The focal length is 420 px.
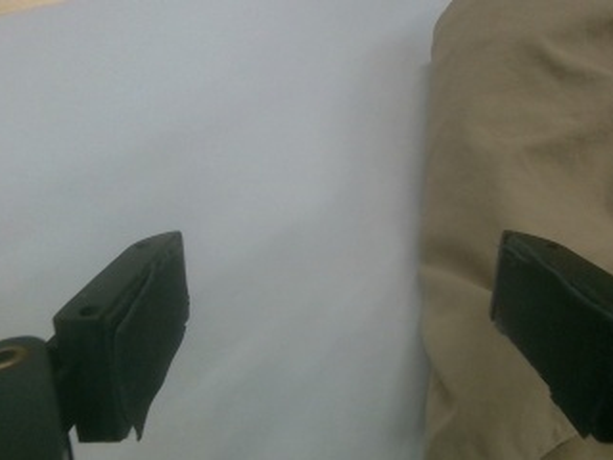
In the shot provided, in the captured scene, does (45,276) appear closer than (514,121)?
Yes

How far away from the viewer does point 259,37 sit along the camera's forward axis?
10.83 inches

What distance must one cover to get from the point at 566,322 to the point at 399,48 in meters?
0.263

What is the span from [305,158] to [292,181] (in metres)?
0.018

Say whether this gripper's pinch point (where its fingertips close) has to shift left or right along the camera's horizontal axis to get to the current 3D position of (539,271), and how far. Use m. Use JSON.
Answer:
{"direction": "right", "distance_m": 0.039}

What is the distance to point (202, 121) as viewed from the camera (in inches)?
9.00

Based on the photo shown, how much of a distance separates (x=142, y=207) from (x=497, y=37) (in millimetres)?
197

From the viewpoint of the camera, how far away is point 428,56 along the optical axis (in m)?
0.295

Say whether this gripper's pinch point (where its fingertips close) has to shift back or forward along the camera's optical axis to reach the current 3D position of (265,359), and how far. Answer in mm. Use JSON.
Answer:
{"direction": "forward", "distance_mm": 55}

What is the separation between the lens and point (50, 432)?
0.157ft

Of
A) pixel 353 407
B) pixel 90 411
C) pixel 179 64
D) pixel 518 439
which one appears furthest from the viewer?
pixel 179 64

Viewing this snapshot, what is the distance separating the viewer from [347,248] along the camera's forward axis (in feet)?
0.665

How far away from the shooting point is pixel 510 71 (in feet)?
0.698

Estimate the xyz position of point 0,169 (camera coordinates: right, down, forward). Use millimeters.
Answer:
(-145, -29, 193)

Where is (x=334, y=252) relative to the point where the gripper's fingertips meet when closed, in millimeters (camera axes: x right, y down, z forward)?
(6, 3, 87)

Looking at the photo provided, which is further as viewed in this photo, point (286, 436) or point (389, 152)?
point (389, 152)

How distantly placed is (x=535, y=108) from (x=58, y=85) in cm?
25.4

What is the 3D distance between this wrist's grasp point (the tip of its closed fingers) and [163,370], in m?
0.052

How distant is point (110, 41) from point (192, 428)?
226 millimetres

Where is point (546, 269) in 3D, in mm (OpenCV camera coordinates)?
(46, 8, 80)

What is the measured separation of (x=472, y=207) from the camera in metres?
0.193

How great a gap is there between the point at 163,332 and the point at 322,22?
276 millimetres

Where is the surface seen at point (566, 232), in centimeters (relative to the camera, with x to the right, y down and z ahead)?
(12.1, 0.1, 19.6)

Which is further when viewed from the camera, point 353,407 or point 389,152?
point 389,152

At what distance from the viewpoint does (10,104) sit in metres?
0.213

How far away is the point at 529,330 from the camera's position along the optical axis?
85 mm

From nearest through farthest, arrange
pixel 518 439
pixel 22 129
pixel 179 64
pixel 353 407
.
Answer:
1. pixel 518 439
2. pixel 353 407
3. pixel 22 129
4. pixel 179 64
